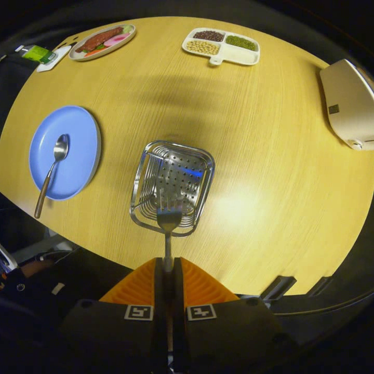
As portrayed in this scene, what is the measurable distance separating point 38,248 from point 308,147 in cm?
133.9

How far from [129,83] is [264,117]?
261 millimetres

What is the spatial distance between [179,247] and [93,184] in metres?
0.205

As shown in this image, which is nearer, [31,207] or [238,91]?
[238,91]

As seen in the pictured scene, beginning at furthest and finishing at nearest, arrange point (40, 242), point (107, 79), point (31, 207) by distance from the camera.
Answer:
point (40, 242), point (31, 207), point (107, 79)

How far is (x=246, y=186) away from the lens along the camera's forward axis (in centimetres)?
25.6

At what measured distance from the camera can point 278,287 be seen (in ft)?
0.821

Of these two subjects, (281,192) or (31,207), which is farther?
(31,207)

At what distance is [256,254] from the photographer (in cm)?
26.3

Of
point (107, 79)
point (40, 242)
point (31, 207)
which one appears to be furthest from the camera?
point (40, 242)

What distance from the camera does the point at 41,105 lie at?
0.282 metres

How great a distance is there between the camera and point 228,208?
0.262 meters

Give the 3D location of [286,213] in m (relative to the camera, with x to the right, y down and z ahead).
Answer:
(0.170, 0.048, 0.251)

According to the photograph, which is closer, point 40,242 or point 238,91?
point 238,91

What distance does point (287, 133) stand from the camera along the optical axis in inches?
9.36

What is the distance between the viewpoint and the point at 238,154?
254 mm

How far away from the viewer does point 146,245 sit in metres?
0.282

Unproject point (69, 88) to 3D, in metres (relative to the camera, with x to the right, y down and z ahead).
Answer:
(-0.278, -0.287, 0.273)

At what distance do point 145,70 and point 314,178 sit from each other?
0.390 metres

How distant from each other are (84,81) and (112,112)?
0.160 m

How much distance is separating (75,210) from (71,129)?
19.1 centimetres

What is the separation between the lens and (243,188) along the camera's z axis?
257mm

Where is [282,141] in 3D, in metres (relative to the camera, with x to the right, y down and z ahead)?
(0.159, -0.087, 0.241)
